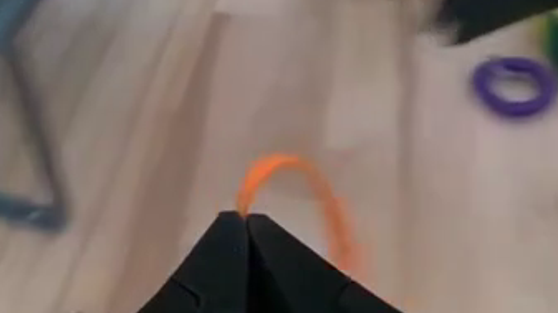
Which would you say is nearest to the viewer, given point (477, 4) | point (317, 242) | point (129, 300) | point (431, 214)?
point (477, 4)

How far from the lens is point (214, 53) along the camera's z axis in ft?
1.221

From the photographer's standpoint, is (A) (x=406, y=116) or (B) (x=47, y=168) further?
(A) (x=406, y=116)

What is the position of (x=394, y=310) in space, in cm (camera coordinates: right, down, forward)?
(1.4, 1.9, 7.0)

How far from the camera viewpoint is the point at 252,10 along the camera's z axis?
405 millimetres

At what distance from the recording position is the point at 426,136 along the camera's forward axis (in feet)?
1.138

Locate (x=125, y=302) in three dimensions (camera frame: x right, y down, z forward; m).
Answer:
(-0.076, 0.071, 0.255)

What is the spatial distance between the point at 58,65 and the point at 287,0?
179 millimetres

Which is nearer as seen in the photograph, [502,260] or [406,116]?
[502,260]

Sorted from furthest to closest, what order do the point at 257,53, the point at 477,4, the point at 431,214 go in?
the point at 257,53 > the point at 431,214 > the point at 477,4

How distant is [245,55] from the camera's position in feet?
1.227

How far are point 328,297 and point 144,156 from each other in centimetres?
25.5

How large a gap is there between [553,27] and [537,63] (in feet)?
0.111

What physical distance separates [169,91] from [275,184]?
9.7 cm

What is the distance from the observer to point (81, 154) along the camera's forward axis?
305 mm

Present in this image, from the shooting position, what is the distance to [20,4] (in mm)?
180

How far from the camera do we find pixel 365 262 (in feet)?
0.941

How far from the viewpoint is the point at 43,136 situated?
220mm

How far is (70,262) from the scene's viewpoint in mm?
263

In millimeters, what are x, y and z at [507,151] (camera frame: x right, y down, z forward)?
(135, -3, 347)

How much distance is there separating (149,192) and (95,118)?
67 millimetres

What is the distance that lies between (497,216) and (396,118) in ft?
0.268

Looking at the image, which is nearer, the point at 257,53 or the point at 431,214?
the point at 431,214
